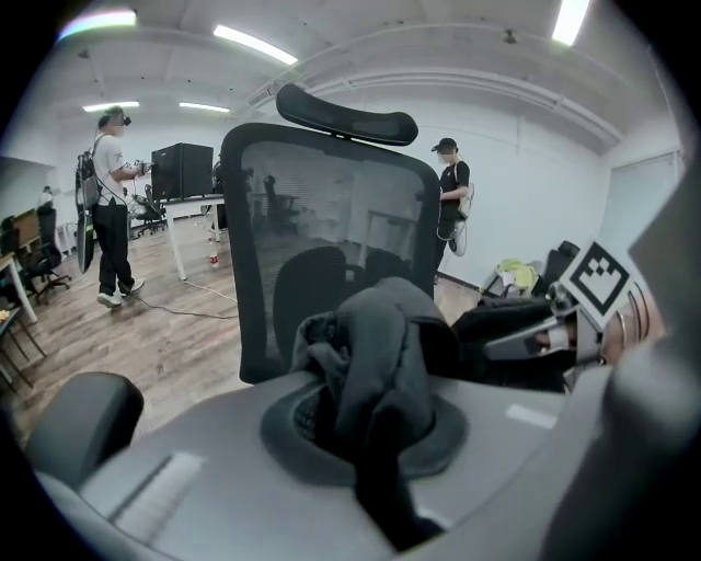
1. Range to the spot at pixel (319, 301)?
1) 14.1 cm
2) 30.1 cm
2
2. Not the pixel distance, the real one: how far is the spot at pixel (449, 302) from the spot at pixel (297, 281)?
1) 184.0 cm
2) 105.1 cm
1
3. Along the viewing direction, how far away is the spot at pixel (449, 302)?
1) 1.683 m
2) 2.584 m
1
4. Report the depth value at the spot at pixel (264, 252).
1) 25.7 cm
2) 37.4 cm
1
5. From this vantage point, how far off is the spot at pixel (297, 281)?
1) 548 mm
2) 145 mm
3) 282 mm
3
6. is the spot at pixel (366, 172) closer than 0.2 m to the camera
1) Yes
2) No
2
